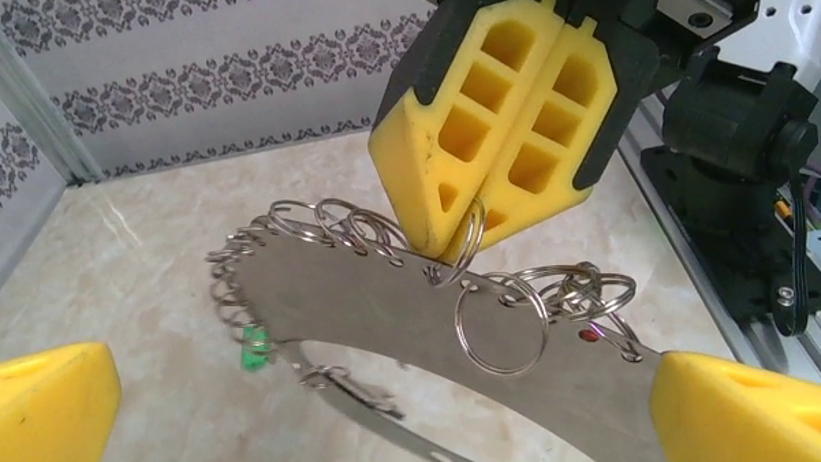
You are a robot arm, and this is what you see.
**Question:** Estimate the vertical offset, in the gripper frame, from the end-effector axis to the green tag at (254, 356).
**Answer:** down 26.4cm

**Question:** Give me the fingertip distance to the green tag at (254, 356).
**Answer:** around 39.7cm

